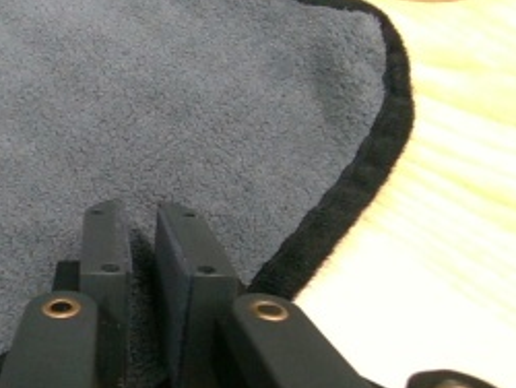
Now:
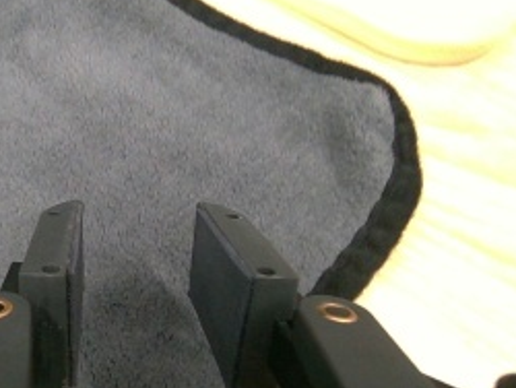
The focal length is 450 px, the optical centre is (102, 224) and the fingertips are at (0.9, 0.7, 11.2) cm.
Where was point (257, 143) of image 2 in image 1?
[240, 81]
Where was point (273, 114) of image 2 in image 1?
[257, 50]
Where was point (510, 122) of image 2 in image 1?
[509, 59]
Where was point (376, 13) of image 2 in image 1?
out of view
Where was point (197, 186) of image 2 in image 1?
[175, 127]
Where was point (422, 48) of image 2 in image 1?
out of view
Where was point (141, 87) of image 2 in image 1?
[116, 26]
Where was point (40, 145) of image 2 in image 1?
[8, 88]
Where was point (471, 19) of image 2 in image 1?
out of view
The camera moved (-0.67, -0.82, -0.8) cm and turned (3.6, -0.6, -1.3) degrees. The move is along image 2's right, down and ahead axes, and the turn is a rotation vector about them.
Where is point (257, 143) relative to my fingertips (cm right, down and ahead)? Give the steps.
Same point in image 1: (240, 81)
Lens distortion: small
With the camera's turn undone = (240, 81) rotated by (-3.6, 0.6, 1.3) degrees = (246, 114)
Shift in y = 114 − 143 = -29 px
Pixels from centre = 114 − 224 = -110 px
Depth = (focal length × move down − pixels from centre × move ahead) / shift = (450 × (-0.82) − (-110) × (-0.8)) / (-29) = (-369 − 88) / (-29) = -457 / (-29) = 15.8 cm
Right of the camera = (x − centre x) × depth / focal length = (257 − 102) × 15.8 / 450 = 5.4 cm
Down from the camera = (y − centre y) × depth / focal length = (143 − 224) × 15.8 / 450 = -2.8 cm
From the fingertips = (right, down, depth) − fingertips = (5.4, -2.8, 15.8) − (0.9, 0.7, 11.2) = (4.5, -3.5, 4.6) cm
Would the fingertips close on that exact spot? no
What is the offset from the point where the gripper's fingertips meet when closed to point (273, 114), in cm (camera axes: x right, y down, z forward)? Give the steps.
Same point in image 1: (257, 50)
Lens distortion: small
With the camera's turn undone = (257, 50) rotated by (-3.6, 0.6, 1.3) degrees = (262, 85)
Shift in y = 85 − 114 = -29 px
Pixels from centre = 85 − 224 = -139 px
Depth = (focal length × move down − pixels from centre × move ahead) / shift = (450 × (-0.82) − (-139) × (-0.8)) / (-29) = (-369 − 111.2) / (-29) = -480.2 / (-29) = 16.6 cm
Right of the camera = (x − centre x) × depth / focal length = (273 − 102) × 16.6 / 450 = 6.3 cm
Down from the camera = (y − centre y) × depth / focal length = (114 − 224) × 16.6 / 450 = -4.1 cm
From the fingertips = (right, down, depth) − fingertips = (6.3, -4.1, 16.6) − (0.9, 0.7, 11.2) = (5.4, -4.8, 5.4) cm
Would the fingertips close on that exact spot? no
